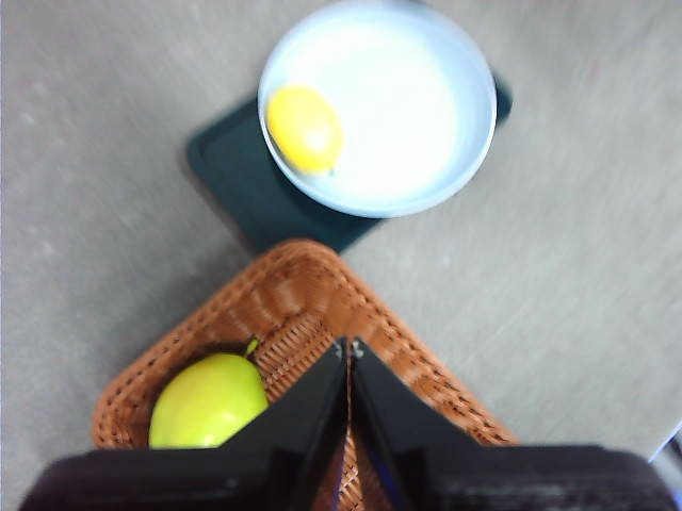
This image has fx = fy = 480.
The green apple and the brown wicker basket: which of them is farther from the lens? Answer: The brown wicker basket
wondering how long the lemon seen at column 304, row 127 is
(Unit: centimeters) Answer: Approx. 7.7 cm
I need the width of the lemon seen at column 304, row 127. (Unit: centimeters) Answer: Approx. 5.4 cm
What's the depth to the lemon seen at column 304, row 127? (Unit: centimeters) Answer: Approx. 38.7 cm
